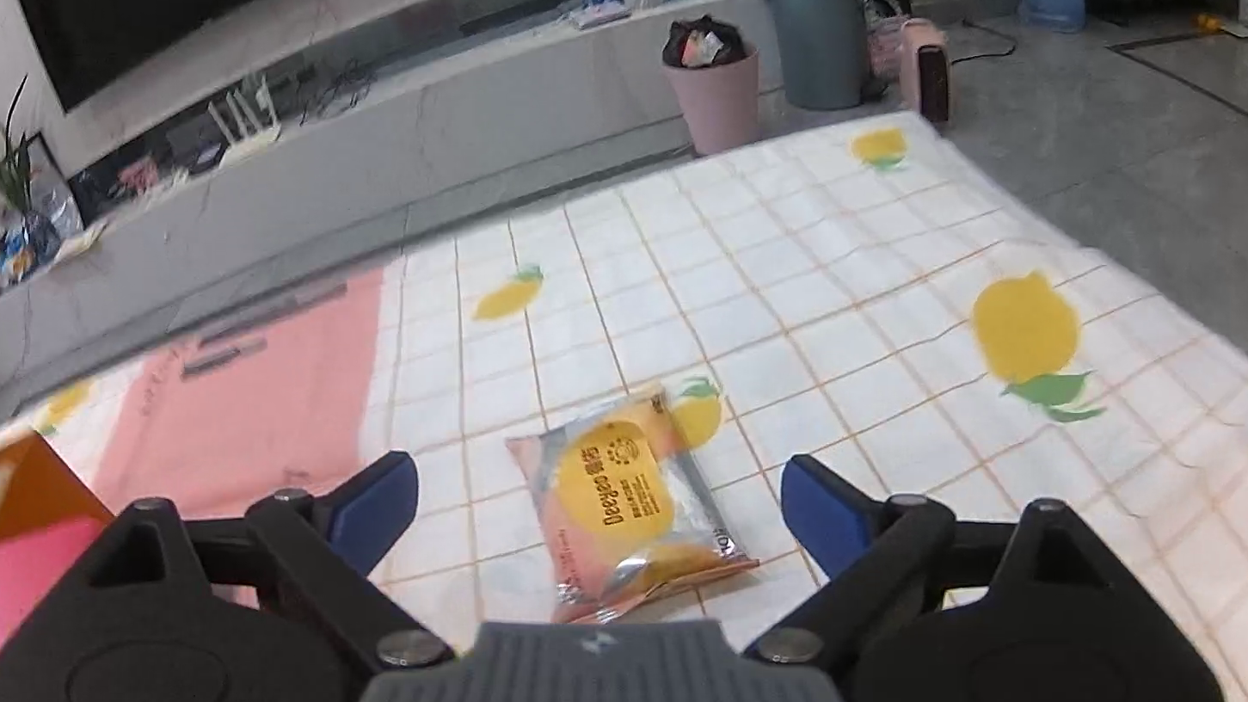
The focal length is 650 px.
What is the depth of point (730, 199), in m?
0.506
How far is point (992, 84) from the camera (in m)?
1.527
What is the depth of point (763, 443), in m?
0.316
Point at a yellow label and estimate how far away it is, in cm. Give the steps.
Location: (613, 490)
Opposite edges: (564, 507), (659, 469)
Span in the image = sqrt((659 - 564)^2 + (507 - 469)^2) = 102 px
Physical span ≈ 4.8 cm
Depth = focal length * physical span / span in the image = 650 * 4.8 / 102 = 30.6 cm
